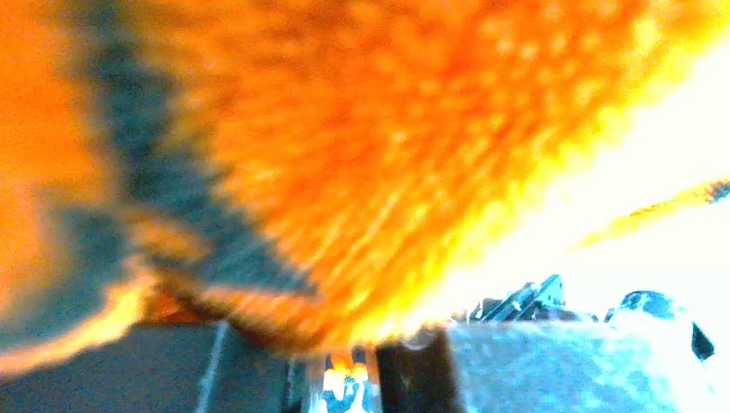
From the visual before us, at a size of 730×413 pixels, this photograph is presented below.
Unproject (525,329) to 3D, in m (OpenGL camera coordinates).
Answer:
(0.013, -0.010, -0.034)

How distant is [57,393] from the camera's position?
3.0cm

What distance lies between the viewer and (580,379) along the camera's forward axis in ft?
0.10

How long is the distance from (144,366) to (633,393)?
0.04 metres

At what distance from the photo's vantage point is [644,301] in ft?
1.23

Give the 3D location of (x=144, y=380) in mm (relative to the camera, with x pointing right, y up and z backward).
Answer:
(-17, -13, -30)

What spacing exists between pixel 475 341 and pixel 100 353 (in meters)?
0.03

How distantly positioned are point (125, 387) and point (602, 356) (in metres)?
0.04

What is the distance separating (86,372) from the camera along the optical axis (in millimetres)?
31

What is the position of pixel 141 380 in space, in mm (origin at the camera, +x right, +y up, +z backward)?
(-17, -13, -30)

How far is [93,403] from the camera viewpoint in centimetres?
2.9

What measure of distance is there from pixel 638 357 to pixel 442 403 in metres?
0.02

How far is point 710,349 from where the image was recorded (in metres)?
0.37

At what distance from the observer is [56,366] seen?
0.103 ft

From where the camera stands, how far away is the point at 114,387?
30 millimetres

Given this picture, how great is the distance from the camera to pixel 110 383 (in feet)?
0.10

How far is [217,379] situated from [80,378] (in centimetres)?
1.1
